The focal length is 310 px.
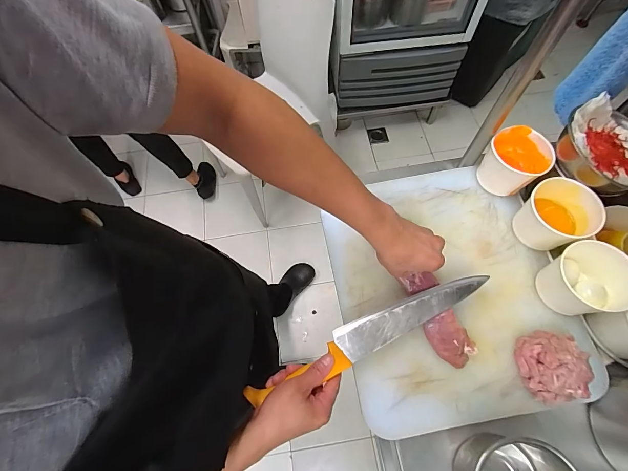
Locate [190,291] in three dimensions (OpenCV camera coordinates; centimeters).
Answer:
(-12.6, 5.6, 32.0)

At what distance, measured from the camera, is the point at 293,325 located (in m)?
1.303

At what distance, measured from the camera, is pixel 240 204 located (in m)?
1.540

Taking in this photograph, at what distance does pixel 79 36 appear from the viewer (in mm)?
175

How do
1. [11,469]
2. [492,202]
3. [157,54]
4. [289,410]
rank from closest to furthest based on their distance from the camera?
1. [11,469]
2. [157,54]
3. [289,410]
4. [492,202]

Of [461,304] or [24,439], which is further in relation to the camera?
[461,304]

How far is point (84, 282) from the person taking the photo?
197mm

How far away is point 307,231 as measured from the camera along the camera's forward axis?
57.43 inches

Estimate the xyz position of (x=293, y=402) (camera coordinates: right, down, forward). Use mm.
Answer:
(-24, 190, 359)

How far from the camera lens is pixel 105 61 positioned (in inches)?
7.39

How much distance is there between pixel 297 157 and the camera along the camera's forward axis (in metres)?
0.308

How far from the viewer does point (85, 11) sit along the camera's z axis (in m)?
0.175

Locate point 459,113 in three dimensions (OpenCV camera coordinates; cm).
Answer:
(79.3, -66.4, 171.9)

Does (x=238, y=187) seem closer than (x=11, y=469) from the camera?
No

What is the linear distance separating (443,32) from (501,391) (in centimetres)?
131.6

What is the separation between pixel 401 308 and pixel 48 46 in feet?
1.433

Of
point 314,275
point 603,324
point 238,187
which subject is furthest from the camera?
point 238,187

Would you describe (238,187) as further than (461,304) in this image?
Yes

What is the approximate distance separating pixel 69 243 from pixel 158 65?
0.419 ft

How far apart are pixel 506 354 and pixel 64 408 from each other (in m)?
0.499

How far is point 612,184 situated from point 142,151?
191.6 centimetres

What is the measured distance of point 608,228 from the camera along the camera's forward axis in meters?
0.508

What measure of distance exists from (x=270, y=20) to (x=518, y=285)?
4.113 ft
